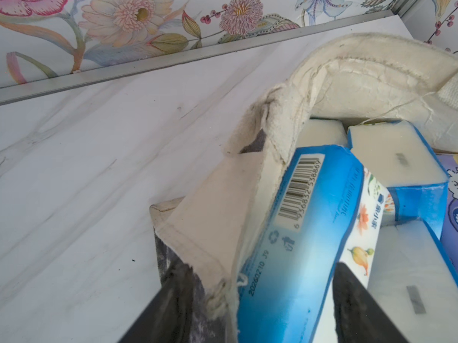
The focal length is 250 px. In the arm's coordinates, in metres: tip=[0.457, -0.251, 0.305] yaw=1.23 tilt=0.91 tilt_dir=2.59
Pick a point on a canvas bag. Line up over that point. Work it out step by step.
Canvas bag: pixel (369, 77)
Where the gripper would land: (240, 270)
Error right in the picture ≈ 0.102 m
Error up in the picture ≈ 0.133 m
Picture right, in the arm's axes = (cos(yaw), sin(yaw)) = (cos(1.23), sin(1.23)) = (0.334, 0.942)
Picture up, in the arm's axes = (-sin(yaw), cos(yaw)) = (-0.942, 0.334)
Move = error right × picture right + error up × picture up = 0.102 × (0.334, 0.942) + 0.133 × (-0.942, 0.334) = (-0.091, 0.141) m
Goal = tip + move = (0.457, -0.251) + (-0.091, 0.141) = (0.366, -0.110) m
Length of the move = √((-0.091)² + 0.141²) = 0.168 m
Lined up before the move (within 0.02 m)? 0.168 ≥ 0.02, so no
